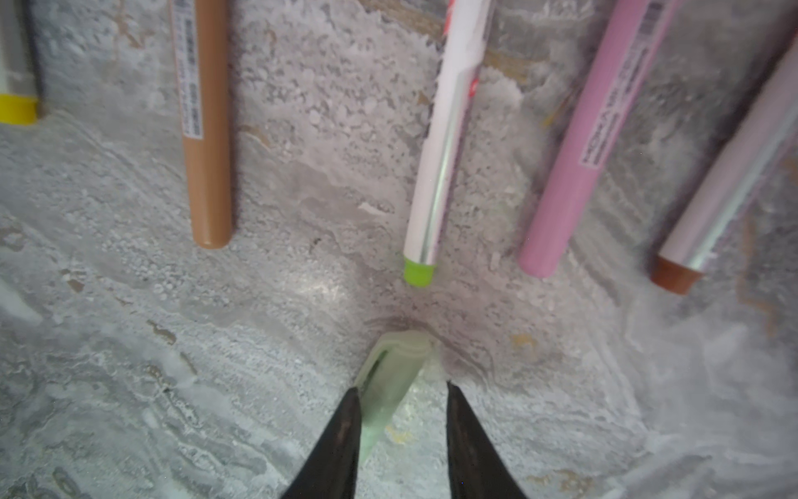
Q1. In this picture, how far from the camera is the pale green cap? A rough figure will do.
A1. Around 0.10 meters

